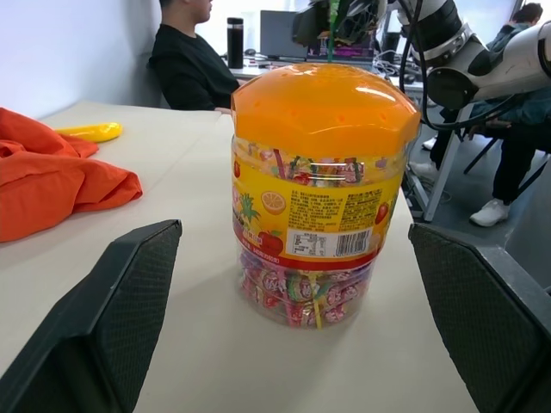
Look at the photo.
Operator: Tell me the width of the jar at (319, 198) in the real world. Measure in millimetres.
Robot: Around 115 mm
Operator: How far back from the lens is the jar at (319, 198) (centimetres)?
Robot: Around 20.8 cm
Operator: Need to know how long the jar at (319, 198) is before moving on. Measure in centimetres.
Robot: Around 19.8 cm
